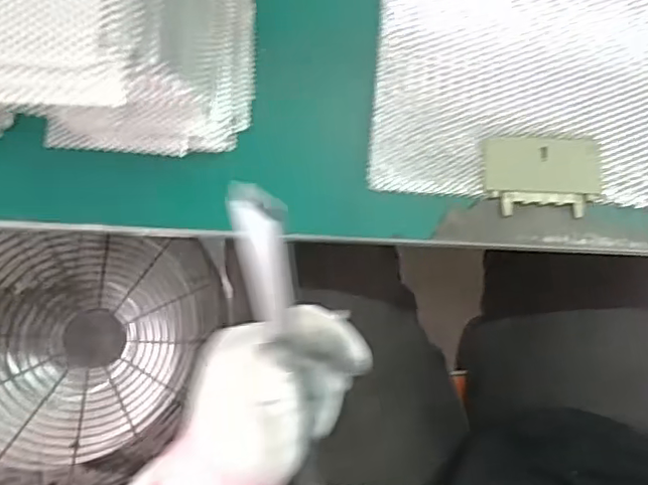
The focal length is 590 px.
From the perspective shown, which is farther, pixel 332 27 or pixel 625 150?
pixel 332 27

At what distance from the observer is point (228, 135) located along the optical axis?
16.78 inches

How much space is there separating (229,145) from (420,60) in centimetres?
15.0

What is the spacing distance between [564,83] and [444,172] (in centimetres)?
11.2

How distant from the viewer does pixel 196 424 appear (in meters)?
0.324

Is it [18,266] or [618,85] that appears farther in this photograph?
[18,266]

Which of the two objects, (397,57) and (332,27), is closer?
(397,57)

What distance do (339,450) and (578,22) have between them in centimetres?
38.1

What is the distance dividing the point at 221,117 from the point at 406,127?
0.413ft

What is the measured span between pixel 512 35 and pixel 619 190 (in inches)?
5.52

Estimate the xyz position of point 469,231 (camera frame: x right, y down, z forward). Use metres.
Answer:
(0.105, -0.007, 0.405)

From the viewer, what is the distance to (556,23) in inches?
16.24

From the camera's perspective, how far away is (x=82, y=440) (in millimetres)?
879

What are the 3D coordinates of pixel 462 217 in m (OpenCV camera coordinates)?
(0.100, -0.018, 0.407)

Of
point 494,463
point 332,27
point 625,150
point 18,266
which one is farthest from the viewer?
point 18,266

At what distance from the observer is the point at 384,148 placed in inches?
16.39

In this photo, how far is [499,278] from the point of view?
0.620 meters

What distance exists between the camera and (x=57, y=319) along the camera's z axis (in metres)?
0.870

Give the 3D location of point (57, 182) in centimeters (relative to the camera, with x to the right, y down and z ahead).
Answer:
(-19.4, -4.6, 49.3)

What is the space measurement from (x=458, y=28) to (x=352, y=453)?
341 mm

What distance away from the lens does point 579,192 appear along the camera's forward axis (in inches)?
15.50

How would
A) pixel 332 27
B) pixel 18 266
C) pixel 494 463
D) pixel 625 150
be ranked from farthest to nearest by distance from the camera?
pixel 18 266
pixel 332 27
pixel 494 463
pixel 625 150

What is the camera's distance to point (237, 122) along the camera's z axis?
42.9 cm
